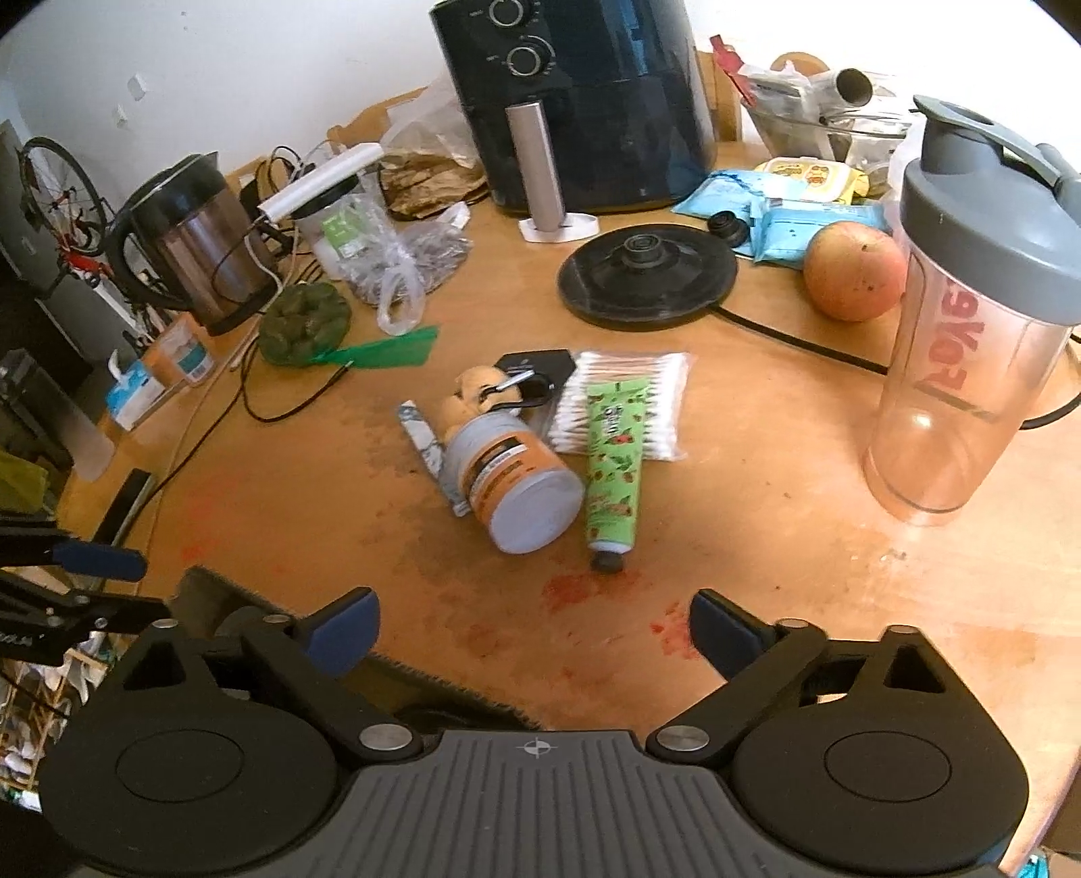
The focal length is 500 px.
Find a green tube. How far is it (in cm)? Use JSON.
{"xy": [611, 473], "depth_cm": 24.6}
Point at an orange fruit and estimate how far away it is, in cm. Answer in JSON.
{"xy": [855, 269], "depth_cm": 26.0}
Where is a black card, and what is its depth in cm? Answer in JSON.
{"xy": [536, 365], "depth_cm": 32.2}
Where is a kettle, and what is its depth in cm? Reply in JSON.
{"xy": [196, 244], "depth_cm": 43.1}
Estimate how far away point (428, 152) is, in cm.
54.1
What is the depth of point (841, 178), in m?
0.336
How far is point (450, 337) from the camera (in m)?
0.376
